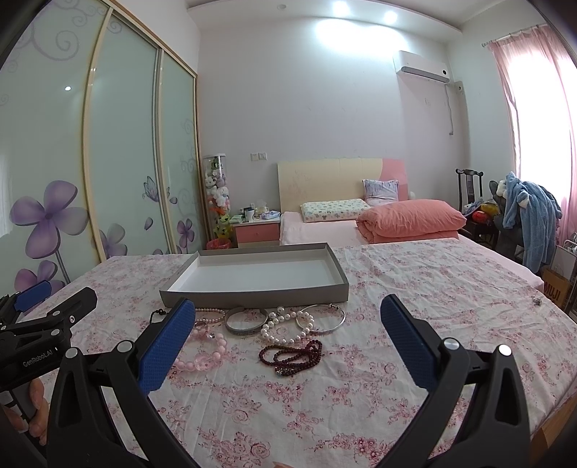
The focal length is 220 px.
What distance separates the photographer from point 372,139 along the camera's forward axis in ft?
7.536

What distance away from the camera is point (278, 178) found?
7.717 feet

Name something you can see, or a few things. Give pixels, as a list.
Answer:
- white pearl bracelet [286, 326]
- dark red bead strand [290, 354]

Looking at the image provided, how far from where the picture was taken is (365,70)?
2.049 m

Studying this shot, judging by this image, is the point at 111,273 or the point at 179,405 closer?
the point at 179,405

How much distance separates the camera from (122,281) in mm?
445

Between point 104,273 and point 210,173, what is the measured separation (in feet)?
6.232

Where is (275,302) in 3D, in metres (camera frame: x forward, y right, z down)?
(0.341, -0.020, 0.108)

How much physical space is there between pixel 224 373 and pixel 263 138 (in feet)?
7.936

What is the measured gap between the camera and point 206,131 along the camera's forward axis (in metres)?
2.257

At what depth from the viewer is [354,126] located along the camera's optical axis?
2.259m

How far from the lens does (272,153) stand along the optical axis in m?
2.346

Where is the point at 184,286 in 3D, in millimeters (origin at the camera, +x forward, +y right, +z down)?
(423, -218, 109)

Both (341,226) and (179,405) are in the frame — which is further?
(341,226)

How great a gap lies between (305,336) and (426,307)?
0.654 ft

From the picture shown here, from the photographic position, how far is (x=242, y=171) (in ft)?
7.854

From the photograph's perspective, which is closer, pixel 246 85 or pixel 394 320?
pixel 394 320

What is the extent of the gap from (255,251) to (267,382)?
35.8 cm
